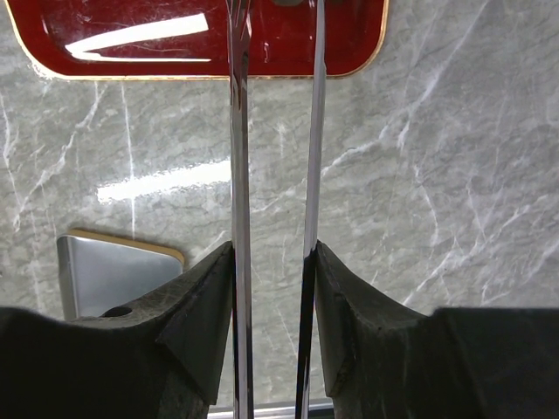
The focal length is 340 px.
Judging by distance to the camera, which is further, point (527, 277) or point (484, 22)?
point (527, 277)

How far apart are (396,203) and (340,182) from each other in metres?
0.054

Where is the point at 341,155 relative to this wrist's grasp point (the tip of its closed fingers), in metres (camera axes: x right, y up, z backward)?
(0.051, 0.060, -0.128)

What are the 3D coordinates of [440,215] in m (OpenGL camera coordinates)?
(0.136, -0.007, -0.301)

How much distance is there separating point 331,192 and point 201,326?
8.52 inches

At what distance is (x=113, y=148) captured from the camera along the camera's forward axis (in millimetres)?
281

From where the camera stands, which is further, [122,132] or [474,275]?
[474,275]

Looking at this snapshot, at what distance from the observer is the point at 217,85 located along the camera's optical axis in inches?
10.03

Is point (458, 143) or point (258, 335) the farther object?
point (258, 335)

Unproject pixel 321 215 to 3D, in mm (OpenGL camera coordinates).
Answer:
(32, -7, -304)

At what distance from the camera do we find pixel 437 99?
255mm

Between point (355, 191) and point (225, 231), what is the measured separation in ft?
0.400

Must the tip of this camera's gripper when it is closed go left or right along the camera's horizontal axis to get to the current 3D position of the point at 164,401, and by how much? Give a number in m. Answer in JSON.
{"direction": "left", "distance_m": 0.020}

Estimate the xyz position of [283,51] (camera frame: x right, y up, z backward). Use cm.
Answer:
(-0.2, 10.8, -23.8)

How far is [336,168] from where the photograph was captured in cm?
28.3

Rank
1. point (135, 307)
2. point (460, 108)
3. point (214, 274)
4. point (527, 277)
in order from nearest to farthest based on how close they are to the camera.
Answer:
point (135, 307) < point (214, 274) < point (460, 108) < point (527, 277)

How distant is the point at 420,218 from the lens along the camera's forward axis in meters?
0.303

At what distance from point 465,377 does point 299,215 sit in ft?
0.904

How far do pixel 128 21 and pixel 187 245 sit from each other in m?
0.188

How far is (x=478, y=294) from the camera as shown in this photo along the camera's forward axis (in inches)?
13.51

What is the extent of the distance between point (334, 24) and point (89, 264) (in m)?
0.311

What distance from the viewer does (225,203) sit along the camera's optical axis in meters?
0.302

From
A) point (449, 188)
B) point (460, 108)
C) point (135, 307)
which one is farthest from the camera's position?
point (449, 188)

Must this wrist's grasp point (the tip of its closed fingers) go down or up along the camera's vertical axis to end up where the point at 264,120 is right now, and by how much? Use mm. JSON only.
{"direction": "up", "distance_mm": 86}

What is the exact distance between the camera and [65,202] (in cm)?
30.7

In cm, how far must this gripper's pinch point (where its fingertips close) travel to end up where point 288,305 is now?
22.5

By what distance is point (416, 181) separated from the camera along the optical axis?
286mm
